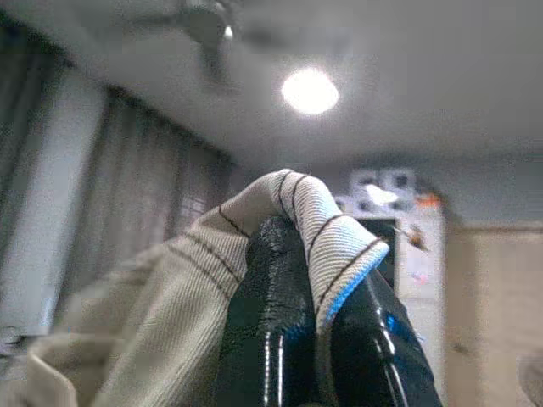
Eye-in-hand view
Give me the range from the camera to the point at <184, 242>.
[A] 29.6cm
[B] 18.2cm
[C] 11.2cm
C

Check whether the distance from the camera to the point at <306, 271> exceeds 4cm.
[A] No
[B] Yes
B

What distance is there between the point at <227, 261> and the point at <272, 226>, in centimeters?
2.1cm.

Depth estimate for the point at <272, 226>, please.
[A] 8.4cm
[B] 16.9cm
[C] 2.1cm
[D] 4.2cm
A

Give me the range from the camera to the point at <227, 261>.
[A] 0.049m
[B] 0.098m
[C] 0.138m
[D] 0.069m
B

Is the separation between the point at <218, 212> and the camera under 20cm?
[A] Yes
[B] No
A

